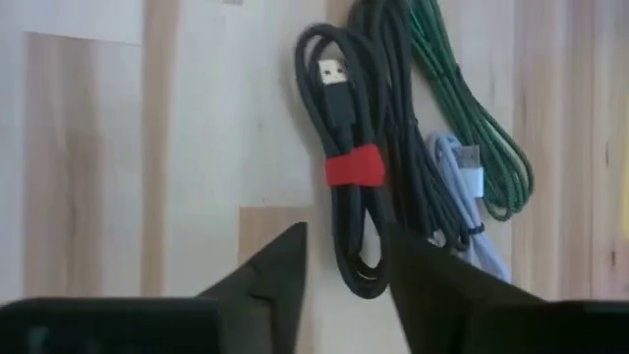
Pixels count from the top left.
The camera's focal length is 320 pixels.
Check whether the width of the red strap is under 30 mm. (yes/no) yes
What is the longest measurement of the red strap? Around 28 mm long.
